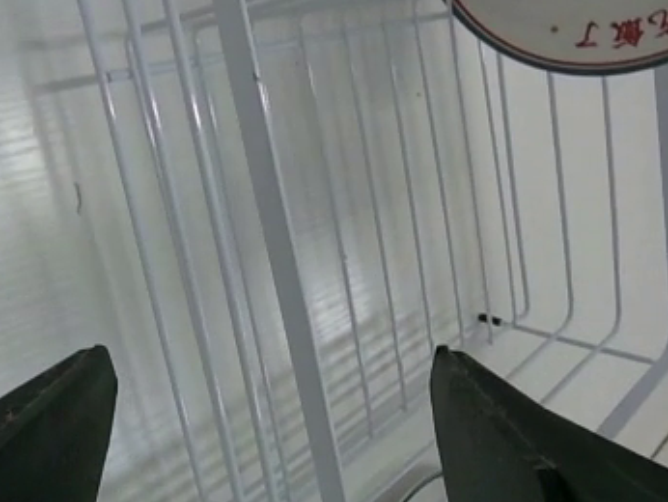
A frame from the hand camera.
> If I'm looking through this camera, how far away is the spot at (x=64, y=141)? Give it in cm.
27.0 cm
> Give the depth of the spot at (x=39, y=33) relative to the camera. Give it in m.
0.261 m
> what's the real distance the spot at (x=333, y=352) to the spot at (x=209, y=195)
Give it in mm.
114 mm
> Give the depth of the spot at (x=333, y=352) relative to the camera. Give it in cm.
38.5 cm
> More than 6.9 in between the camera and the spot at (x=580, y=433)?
nope
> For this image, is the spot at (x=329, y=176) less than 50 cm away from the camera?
yep
